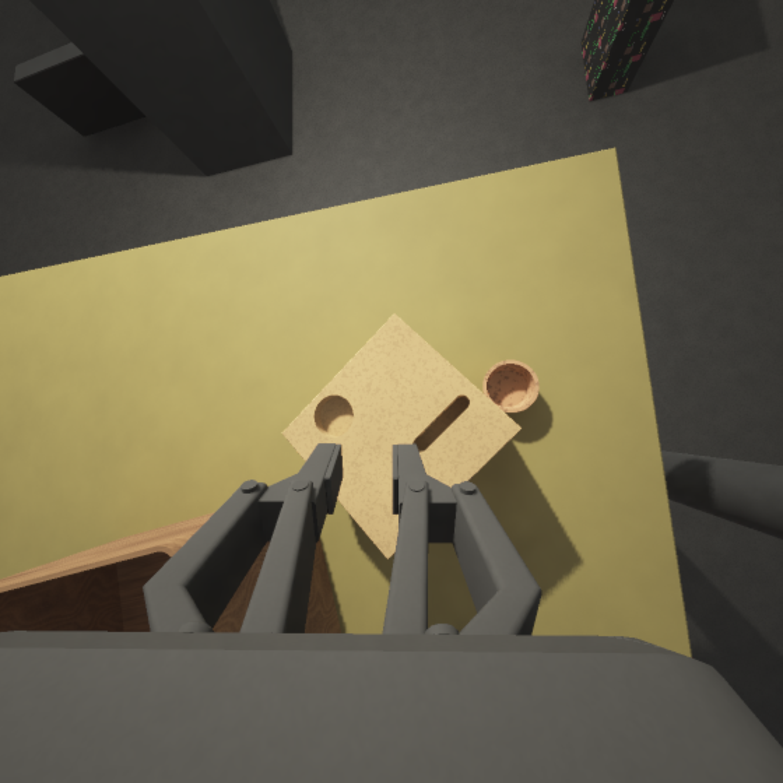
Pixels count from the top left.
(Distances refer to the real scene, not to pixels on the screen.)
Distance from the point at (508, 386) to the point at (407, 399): 105 mm
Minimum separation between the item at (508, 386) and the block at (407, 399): 5 mm
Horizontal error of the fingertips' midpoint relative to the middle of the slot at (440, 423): 29 mm
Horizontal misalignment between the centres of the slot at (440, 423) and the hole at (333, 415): 78 mm
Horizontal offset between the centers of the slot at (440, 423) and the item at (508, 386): 62 mm
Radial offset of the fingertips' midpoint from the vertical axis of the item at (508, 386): 92 mm
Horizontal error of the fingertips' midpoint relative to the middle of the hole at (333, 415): 56 mm
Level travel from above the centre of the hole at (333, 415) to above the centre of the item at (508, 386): 134 mm
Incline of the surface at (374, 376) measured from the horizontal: 0 degrees
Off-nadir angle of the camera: 14 degrees
